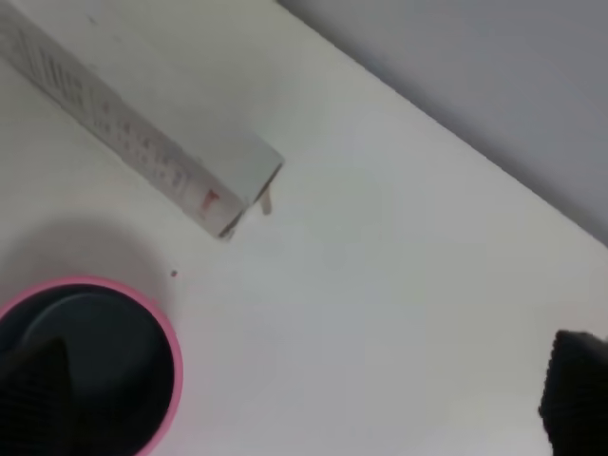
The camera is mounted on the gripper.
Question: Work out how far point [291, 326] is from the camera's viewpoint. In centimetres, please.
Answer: 32.0 cm

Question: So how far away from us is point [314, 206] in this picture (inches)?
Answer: 13.0 in

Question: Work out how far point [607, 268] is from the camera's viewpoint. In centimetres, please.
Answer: 37.3 cm

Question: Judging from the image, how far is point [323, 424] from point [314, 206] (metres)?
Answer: 0.122 m

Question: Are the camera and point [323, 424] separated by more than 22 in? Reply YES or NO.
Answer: NO

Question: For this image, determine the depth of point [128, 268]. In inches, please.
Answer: 11.8 in

